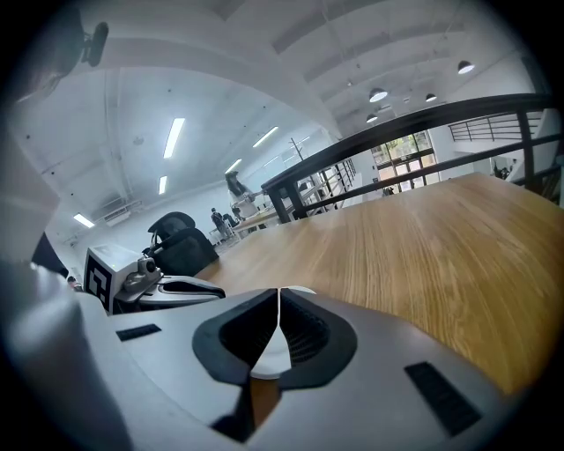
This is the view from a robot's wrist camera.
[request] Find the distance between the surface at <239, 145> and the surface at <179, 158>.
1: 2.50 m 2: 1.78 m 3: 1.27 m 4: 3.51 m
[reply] 1
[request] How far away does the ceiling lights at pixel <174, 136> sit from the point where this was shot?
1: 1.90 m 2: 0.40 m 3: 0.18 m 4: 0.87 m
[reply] 1
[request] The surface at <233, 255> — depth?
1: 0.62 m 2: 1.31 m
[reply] 1
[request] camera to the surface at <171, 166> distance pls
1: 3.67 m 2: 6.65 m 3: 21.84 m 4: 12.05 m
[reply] 1
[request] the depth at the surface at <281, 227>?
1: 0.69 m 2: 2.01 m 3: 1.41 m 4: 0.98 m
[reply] 1
